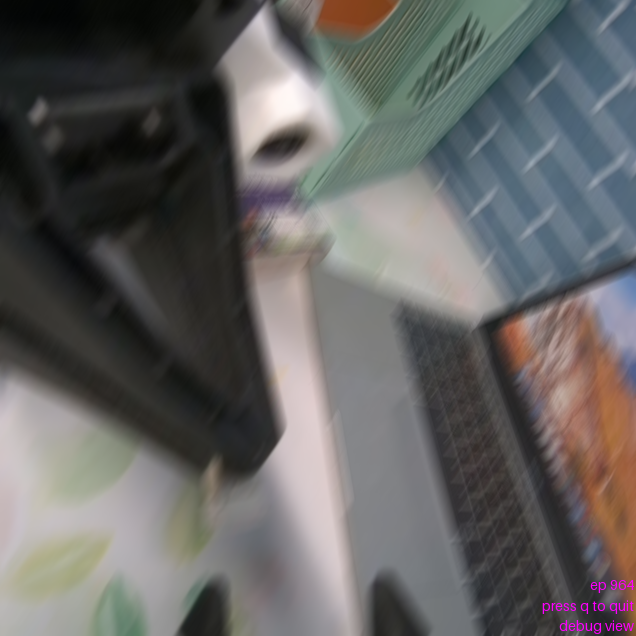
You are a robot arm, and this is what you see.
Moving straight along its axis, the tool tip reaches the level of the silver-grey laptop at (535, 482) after 23.6 cm.
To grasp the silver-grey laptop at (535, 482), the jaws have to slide right.
